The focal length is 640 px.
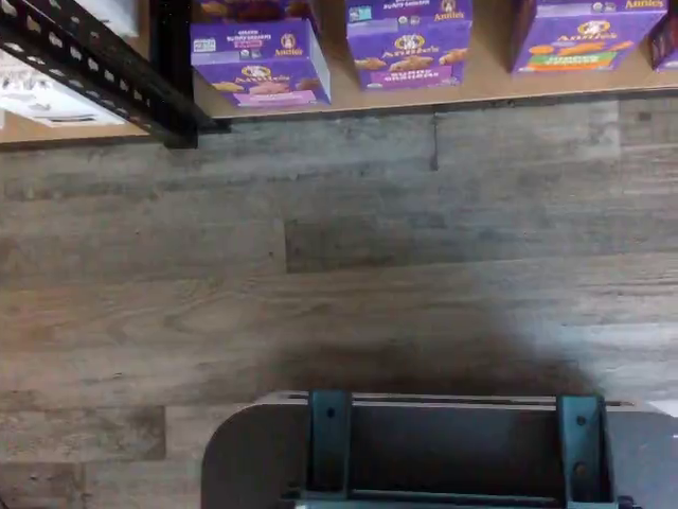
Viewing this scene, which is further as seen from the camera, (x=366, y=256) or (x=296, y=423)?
(x=366, y=256)

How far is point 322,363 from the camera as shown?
0.971m

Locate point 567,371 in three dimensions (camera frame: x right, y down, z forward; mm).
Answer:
(315, 152, 924)

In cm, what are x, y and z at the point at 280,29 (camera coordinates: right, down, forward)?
(-7.7, -26.7, 72.5)

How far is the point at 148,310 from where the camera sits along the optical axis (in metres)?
1.009

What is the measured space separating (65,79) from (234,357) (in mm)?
470

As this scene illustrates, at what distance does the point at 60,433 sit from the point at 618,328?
86.3cm

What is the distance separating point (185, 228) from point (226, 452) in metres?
0.452

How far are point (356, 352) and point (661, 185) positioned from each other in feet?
1.653

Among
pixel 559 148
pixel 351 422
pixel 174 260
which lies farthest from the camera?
pixel 174 260

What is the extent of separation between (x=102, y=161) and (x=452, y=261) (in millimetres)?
581

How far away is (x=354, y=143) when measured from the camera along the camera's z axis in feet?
3.227

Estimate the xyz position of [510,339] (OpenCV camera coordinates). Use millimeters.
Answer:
(237, 108, 936)

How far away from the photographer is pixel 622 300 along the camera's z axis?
0.920 meters

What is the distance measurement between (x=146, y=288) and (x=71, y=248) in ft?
0.466

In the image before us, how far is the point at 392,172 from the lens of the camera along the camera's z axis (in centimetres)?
97.3

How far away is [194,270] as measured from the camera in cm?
100.4

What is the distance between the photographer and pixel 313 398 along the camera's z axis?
61.7 cm

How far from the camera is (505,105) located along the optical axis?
958 millimetres

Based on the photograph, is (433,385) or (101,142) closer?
(433,385)

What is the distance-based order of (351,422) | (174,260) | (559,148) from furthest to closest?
(174,260) > (559,148) > (351,422)

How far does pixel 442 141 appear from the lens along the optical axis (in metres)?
0.967
